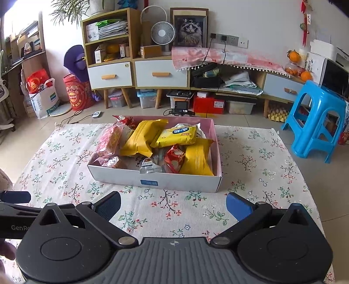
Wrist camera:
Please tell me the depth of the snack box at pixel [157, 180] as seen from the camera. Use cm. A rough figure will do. 28 centimetres
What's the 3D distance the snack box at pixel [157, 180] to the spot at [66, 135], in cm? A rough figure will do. 38 centimetres
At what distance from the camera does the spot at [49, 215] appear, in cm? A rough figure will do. 7 centimetres
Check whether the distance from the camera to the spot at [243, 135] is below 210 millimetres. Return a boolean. false
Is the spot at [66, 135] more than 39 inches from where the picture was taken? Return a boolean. false
